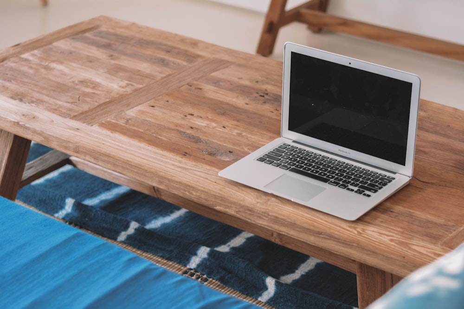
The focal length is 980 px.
Which of these two is the bigger thing: the laptop screen bezel at (336, 148), the spacebar key at (309, 175)? Answer: laptop screen bezel
Roughly how long would you say the laptop keyboard at (326, 170) is? (Unit: m) Digits only. Answer: 0.3
In this image, is the macbook air laptop at (337, 134) narrower than 0.9 m? Write 1 for yes and 0 for no. Answer: 1
